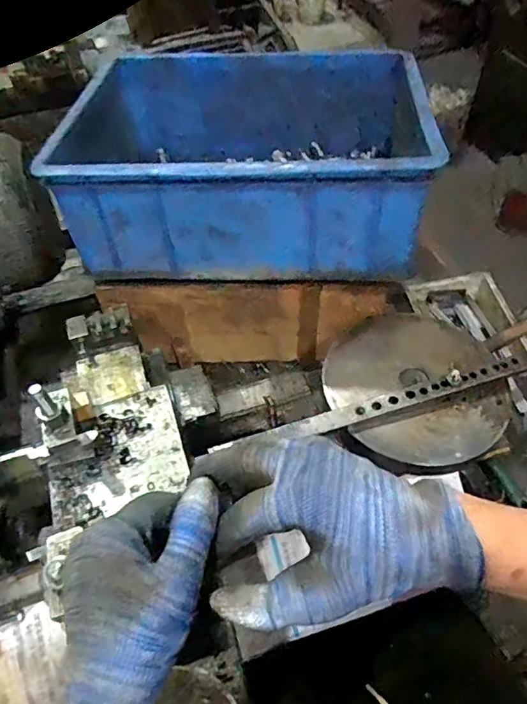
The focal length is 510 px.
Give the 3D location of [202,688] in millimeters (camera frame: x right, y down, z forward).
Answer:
(-42, 229, 348)

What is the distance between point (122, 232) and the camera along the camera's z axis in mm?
554

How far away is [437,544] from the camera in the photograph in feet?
0.842

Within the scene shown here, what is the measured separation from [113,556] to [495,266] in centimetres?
226.6

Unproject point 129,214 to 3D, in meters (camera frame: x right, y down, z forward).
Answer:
(-0.141, -0.144, 0.537)

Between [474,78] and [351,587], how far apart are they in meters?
2.673

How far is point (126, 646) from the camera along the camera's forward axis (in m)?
0.233

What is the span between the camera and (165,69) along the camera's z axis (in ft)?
2.240

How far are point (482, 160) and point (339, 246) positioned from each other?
6.133 feet

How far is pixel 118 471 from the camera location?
426mm

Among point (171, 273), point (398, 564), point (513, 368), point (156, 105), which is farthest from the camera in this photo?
point (156, 105)

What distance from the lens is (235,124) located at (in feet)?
2.357

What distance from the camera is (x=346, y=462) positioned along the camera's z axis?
0.875 feet

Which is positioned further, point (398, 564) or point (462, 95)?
point (462, 95)

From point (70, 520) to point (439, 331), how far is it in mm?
413

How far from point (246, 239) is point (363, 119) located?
0.992 feet

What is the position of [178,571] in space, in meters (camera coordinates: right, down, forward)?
(-0.042, 0.107, 0.249)

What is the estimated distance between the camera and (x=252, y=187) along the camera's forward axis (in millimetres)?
499

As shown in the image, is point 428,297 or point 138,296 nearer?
point 138,296

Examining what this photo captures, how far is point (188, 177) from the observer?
48.8 centimetres

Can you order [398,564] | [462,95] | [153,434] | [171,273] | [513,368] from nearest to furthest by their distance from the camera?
[398,564]
[153,434]
[513,368]
[171,273]
[462,95]

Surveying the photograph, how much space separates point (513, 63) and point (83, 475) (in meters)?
2.486

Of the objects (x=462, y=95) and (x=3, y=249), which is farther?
(x=462, y=95)
